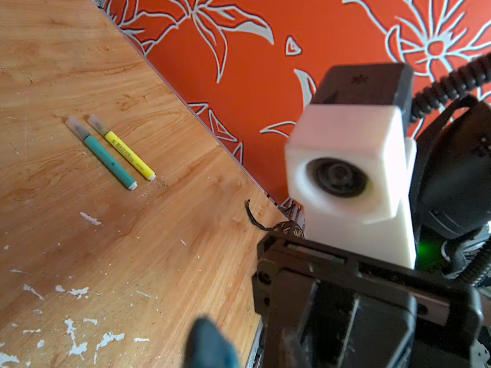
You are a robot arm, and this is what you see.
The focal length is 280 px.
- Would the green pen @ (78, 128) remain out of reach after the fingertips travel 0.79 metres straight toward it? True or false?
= False
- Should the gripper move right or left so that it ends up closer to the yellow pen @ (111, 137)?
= left
